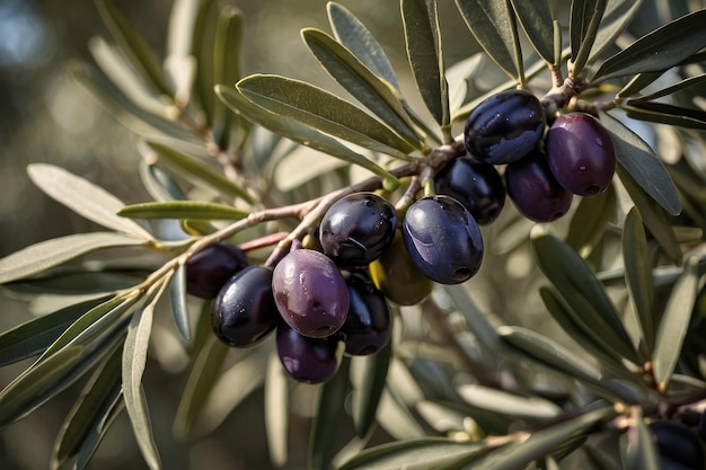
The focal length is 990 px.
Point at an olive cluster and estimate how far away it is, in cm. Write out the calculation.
Location: (539, 152)
Edges: (468, 117), (607, 186)
Size in pixels = √((607 - 468)² + (186 - 117)²) = 155 px
Physical size ≈ 3.6 cm
Distance from the camera = focal length · physical size / size in pixels = 990 · 3.6 / 155 = 23.0 cm
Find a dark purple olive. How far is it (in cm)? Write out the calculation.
Location: (310, 293)
Edges: (291, 251), (329, 335)
Size in pixels = √((329 - 291)² + (335 - 251)²) = 92 px
Physical size ≈ 2.1 cm
Distance from the camera = focal length · physical size / size in pixels = 990 · 2.1 / 92 = 22.6 cm
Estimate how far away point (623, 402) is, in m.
0.278
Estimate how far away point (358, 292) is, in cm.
24.3
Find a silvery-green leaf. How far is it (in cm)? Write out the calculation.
Location: (84, 198)
Edges: (28, 166), (152, 238)
Size in pixels = √((152 - 28)² + (238 - 166)²) = 143 px
Physical size ≈ 4.1 cm
Distance from the camera = focal length · physical size / size in pixels = 990 · 4.1 / 143 = 28.4 cm
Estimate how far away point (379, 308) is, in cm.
24.2
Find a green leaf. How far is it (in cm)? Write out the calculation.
Location: (294, 130)
Edges: (215, 91), (391, 175)
Size in pixels = √((391 - 215)² + (175 - 91)²) = 195 px
Physical size ≈ 5.0 cm
Distance from the camera = focal length · physical size / size in pixels = 990 · 5.0 / 195 = 25.4 cm
